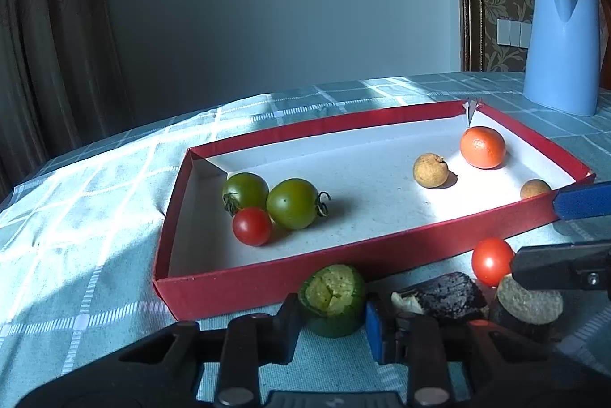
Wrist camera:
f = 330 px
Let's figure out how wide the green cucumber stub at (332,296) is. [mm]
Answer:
27 mm
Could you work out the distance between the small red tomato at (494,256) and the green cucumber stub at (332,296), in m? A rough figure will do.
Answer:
0.09 m
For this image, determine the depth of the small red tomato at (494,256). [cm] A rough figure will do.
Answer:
17 cm
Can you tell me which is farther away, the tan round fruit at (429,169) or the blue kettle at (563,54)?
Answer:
the blue kettle
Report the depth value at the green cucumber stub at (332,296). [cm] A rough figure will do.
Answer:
15 cm
